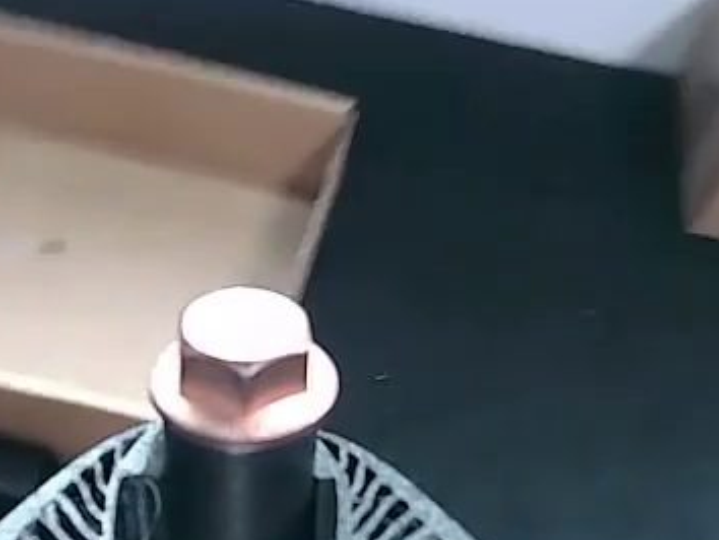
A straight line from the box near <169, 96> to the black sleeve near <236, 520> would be 27.4 centimetres long.
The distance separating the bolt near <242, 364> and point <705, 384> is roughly 27.5 centimetres.
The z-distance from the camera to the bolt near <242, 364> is 10.3 centimetres.
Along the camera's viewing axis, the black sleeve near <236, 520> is 11.1 centimetres out.
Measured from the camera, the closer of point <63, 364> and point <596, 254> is point <63, 364>.
